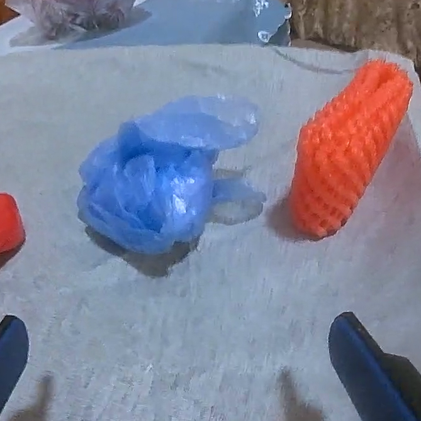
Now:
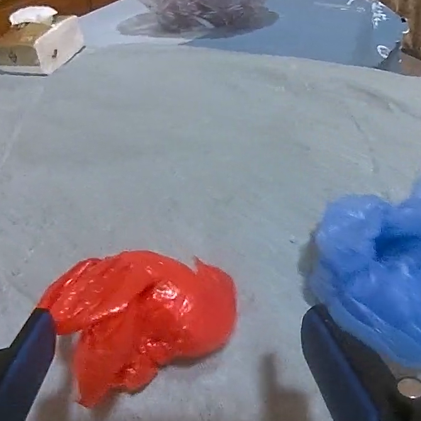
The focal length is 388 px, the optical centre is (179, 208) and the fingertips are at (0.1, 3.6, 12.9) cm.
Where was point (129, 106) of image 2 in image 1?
out of view
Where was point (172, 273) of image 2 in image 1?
out of view
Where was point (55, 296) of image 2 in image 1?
out of view
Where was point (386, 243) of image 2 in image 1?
[126, 159]
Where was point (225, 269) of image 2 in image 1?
[13, 195]
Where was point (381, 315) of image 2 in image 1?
[107, 209]
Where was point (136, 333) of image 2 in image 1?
out of view
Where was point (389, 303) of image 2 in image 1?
[111, 199]
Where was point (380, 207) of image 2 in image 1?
[125, 135]
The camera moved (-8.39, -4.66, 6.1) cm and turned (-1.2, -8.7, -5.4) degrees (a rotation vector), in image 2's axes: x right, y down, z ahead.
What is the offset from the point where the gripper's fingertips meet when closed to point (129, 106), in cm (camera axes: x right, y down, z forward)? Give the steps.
Same point in image 1: out of view, so can't triangulate
Depth by eye ≈ 35.3 cm
Right of the camera ≈ -4.7 cm
Down from the camera ≈ -9.6 cm
Offset = (right, down, depth) - fingertips = (-4.7, -9.6, 35.3) - (0.1, 3.6, 12.9) = (-4.8, -13.2, 22.4) cm
Between the fingers? no
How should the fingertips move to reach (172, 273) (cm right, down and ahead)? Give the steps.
Same point in image 1: out of view, so can't triangulate
Depth by eye ≈ 14.6 cm
Right of the camera = (x - centre x) * depth / focal length = (172 - 179) * 14.6 / 388 = -0.3 cm
Down from the camera = (y - centre y) * depth / focal length = (273 - 208) * 14.6 / 388 = 2.4 cm
Offset = (right, down, depth) - fingertips = (-0.3, 2.4, 14.6) - (0.1, 3.6, 12.9) = (-0.4, -1.2, 1.7) cm
Between the fingers? no
